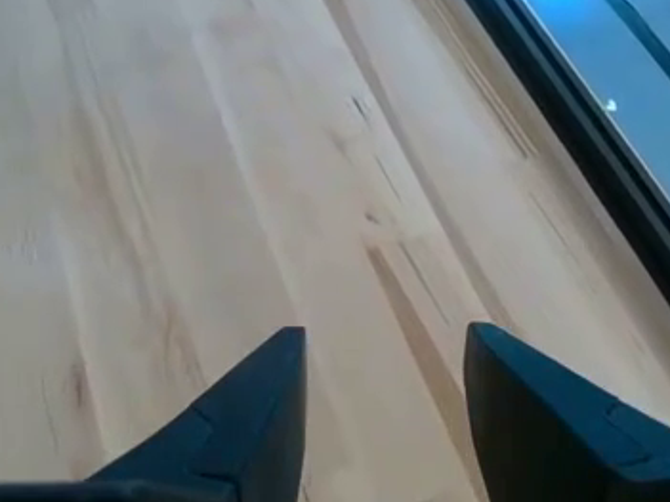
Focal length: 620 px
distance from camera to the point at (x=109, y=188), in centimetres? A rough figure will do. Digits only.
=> 29
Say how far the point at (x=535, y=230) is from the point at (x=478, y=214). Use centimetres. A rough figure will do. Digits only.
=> 3
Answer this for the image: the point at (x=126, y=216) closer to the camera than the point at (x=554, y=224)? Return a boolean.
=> True
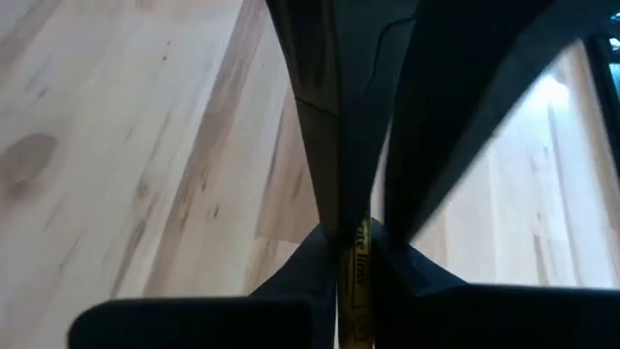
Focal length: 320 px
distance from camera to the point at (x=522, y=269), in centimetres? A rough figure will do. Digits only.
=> 24
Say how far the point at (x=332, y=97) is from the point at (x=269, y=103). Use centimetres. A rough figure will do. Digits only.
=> 15
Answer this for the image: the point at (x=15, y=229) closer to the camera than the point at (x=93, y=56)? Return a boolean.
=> True
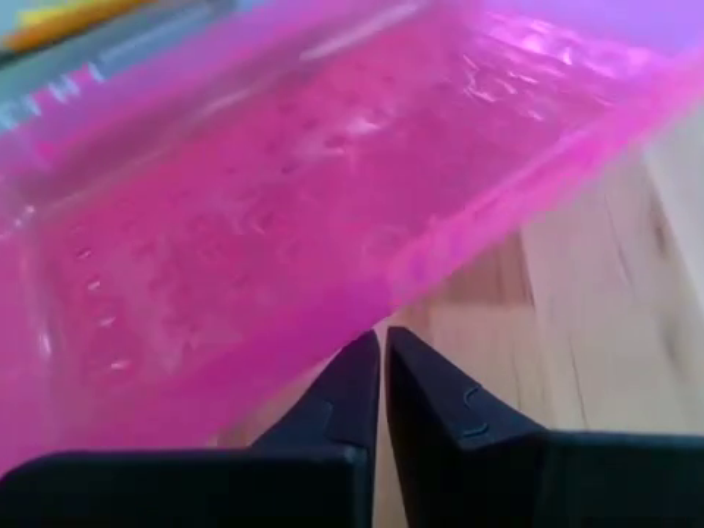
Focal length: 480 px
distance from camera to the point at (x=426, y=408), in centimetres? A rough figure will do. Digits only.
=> 7
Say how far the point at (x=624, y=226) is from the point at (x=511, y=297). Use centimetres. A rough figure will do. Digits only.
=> 4
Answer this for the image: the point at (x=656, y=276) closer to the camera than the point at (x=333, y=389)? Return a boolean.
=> False
